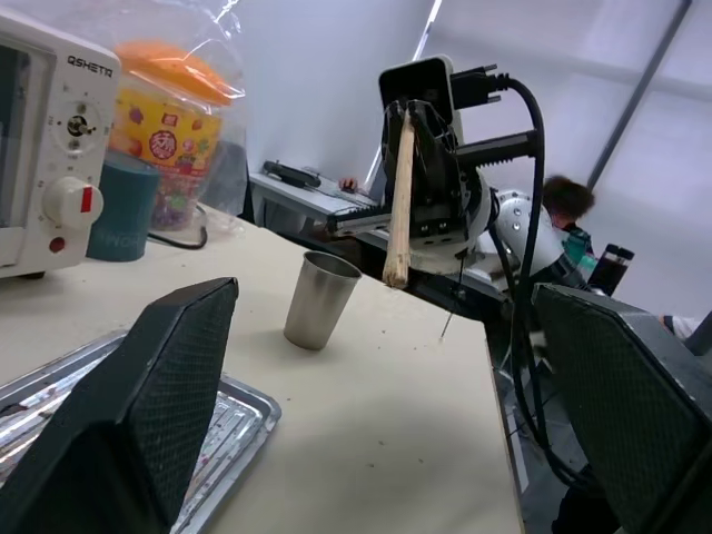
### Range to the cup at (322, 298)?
approx. 0.425 m

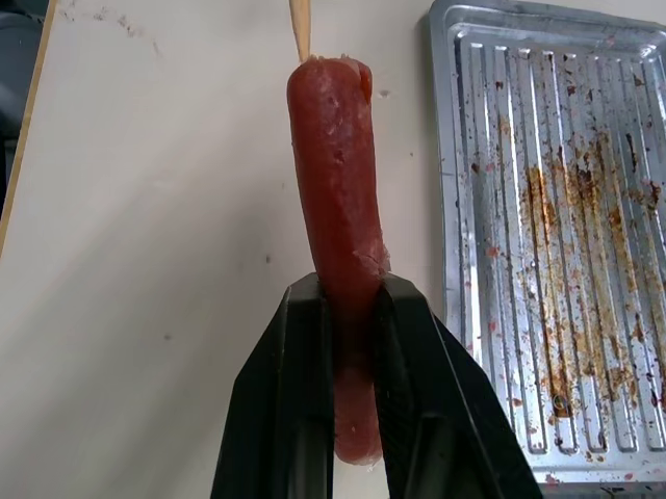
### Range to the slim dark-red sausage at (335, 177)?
approx. 0.076 m

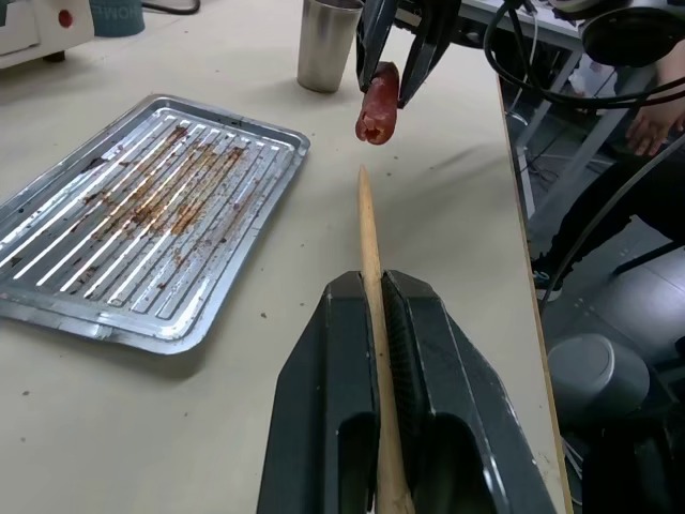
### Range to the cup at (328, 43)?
approx. 0.411 m

